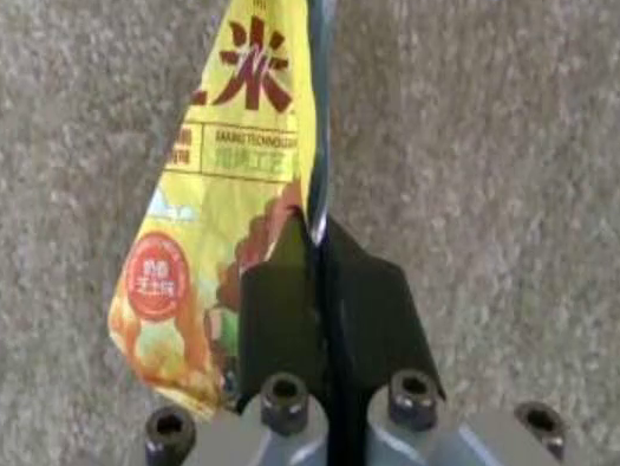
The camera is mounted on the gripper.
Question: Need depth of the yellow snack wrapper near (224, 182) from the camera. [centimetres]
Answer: about 13.7 cm

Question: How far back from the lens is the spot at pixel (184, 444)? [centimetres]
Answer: about 8.7 cm

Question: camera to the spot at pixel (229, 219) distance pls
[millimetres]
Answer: about 136 mm

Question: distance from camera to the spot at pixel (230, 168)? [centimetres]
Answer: about 13.8 cm

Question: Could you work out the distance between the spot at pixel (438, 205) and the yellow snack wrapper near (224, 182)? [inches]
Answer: about 3.0 in

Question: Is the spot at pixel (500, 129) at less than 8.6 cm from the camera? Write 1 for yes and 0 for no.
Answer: 0

